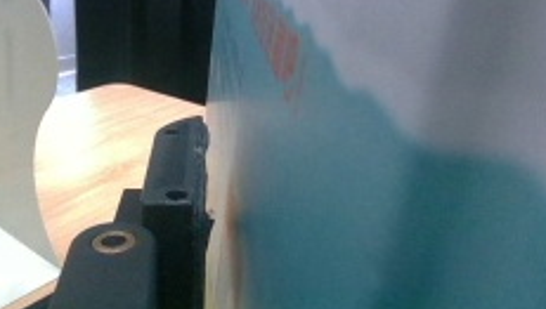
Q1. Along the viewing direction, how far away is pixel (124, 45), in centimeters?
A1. Its depth is about 157.8 centimeters.

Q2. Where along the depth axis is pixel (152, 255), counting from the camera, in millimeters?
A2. It's about 76 millimeters away.

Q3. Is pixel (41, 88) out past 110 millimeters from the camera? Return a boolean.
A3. True

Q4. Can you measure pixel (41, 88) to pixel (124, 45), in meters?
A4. ~1.397 meters

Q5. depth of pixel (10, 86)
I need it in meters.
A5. 0.277 meters.

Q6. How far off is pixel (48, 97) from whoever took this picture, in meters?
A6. The camera is 0.262 meters from pixel (48, 97).

